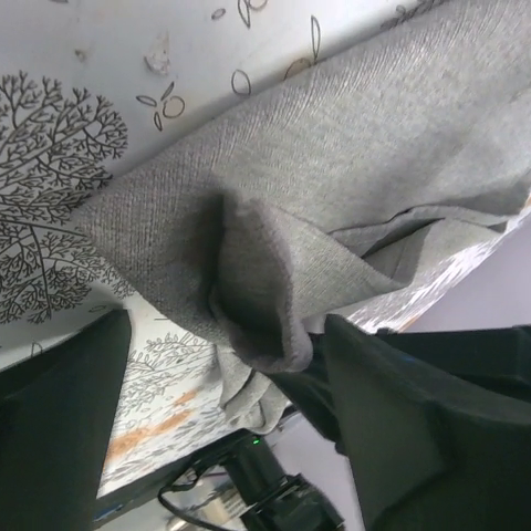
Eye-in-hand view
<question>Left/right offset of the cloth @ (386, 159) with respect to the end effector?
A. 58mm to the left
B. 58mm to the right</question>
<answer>B. 58mm to the right</answer>
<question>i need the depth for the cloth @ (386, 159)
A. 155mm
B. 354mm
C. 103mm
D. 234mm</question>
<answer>A. 155mm</answer>
